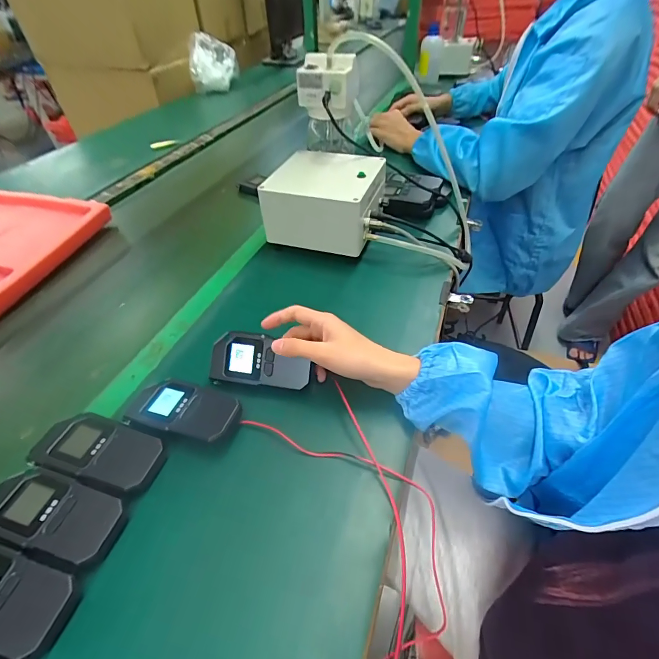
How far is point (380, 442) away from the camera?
15.20 inches

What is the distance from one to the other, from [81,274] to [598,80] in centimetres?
95.9

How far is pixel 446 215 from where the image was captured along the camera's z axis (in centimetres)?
69.1

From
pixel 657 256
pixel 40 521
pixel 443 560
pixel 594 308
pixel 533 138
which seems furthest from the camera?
pixel 594 308

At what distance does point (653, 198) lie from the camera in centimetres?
112.7

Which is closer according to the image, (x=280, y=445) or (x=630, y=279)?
(x=280, y=445)

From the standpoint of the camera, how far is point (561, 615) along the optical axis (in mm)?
294

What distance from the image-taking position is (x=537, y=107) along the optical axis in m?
0.642

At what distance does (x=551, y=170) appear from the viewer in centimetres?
72.8

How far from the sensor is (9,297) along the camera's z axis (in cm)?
55.0

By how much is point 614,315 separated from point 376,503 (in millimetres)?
1254

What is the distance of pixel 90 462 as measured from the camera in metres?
0.341

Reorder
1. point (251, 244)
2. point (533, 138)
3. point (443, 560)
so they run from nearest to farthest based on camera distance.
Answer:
point (443, 560), point (251, 244), point (533, 138)

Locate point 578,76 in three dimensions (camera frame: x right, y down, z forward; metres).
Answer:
(0.421, -0.428, 0.623)

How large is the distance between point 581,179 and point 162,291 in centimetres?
92.3

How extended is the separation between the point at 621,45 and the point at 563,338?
932mm

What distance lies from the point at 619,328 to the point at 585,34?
0.957 metres

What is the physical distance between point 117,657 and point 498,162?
0.845m

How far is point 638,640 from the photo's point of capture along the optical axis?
0.233m

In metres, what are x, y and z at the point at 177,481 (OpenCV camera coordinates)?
(-0.143, 0.143, 0.347)

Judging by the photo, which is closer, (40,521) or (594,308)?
(40,521)

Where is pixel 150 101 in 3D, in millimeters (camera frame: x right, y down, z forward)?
(-580, -736, 1191)

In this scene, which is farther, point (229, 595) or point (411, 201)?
point (411, 201)
